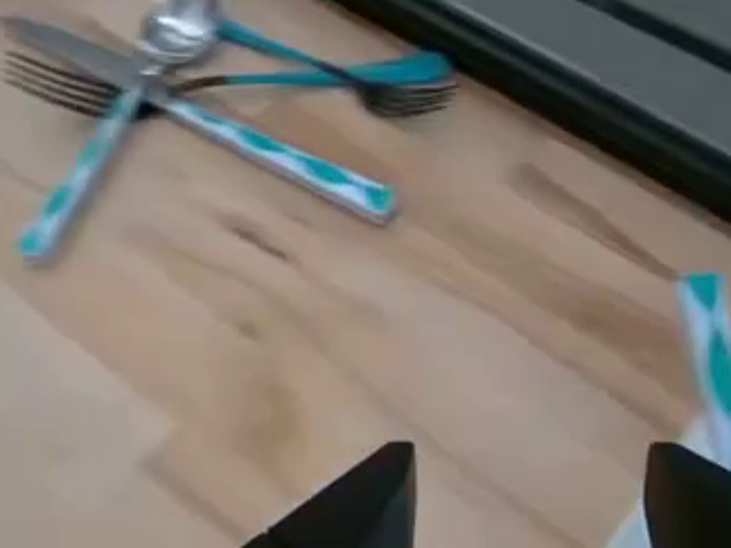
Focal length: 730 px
With the gripper as reference, the fork sits to the left.
The three-part move needed to put the fingertips on the teal-handled knife at (x=353, y=190) is 2.4 inches to the left, 0.3 inches up and 9.2 inches forward.
Only counting the approach direction, the teal handle at (x=41, y=235) is forward of the fingertip plane by 7.9 inches.
Moving straight along its axis, the tool tip reaches the level of the fork after 11.7 inches.
Looking through the wrist camera, the vertical separation between the gripper's forward line and the fork is 1.9 inches up.
